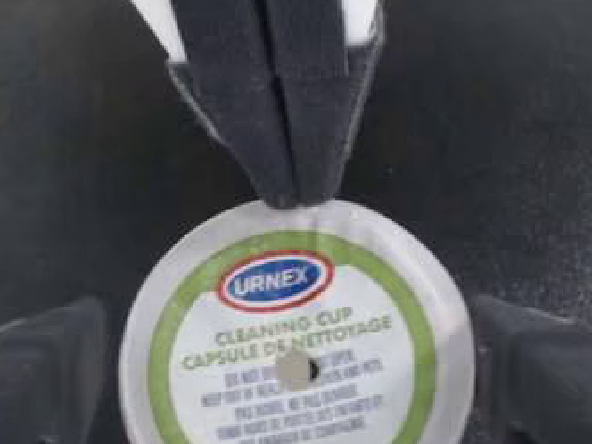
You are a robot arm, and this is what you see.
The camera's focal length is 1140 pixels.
**Question:** What margin of depth does the point at column 22, row 43 have over the point at column 295, row 205? (Unit: inches) Roughly is fine. Leave out the unit.
**Answer:** 3

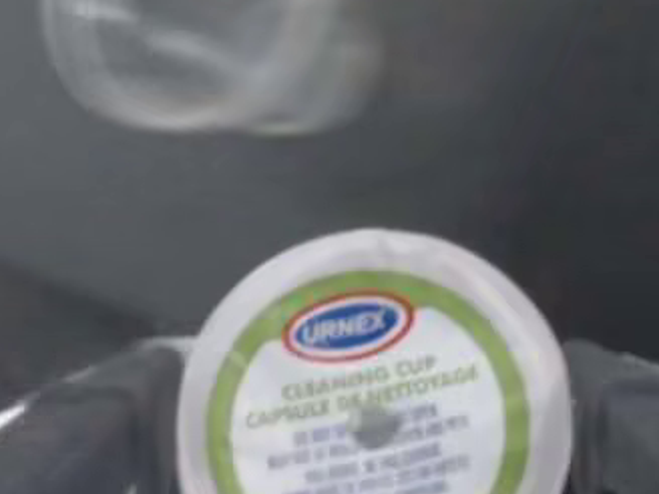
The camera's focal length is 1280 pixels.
**Question:** What margin of depth does the point at column 75, row 47 have over the point at column 601, row 175? (Unit: inches) Roughly is fine. Leave out the unit.
**Answer:** 4

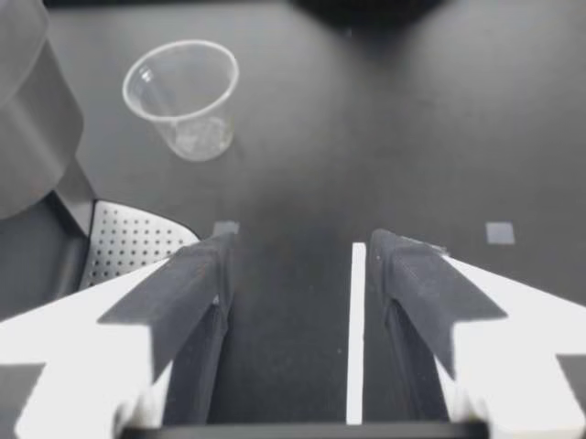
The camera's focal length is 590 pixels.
**Question:** What margin of depth does the point at column 213, row 23 have over the point at column 148, row 106? (Unit: inches) Roughly is fine. Leave out the unit.
**Answer:** 5

